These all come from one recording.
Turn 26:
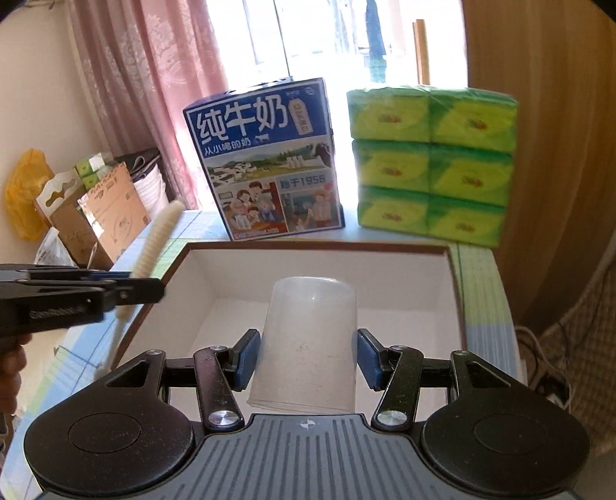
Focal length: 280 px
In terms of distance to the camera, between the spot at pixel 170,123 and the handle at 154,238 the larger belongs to the spot at pixel 170,123.
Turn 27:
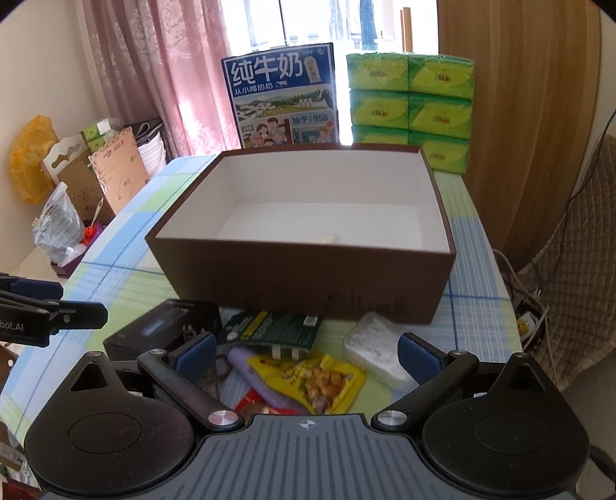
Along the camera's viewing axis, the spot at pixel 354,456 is 5 centimetres out.
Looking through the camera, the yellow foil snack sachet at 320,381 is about 26 centimetres away.
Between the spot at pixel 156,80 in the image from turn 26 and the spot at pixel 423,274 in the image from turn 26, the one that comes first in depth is the spot at pixel 423,274 in the image from turn 26.
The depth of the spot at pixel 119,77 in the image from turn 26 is 110 centimetres.
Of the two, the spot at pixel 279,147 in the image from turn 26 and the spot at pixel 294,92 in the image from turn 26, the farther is the spot at pixel 279,147 in the image from turn 26.
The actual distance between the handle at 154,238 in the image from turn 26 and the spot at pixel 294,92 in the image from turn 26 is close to 31 centimetres.
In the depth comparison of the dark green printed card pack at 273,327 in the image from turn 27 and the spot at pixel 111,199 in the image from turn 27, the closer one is the dark green printed card pack at 273,327 in the image from turn 27.
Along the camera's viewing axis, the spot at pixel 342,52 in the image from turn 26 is 117 centimetres out.
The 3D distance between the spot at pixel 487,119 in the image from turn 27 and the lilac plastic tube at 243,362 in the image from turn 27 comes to 72 centimetres.
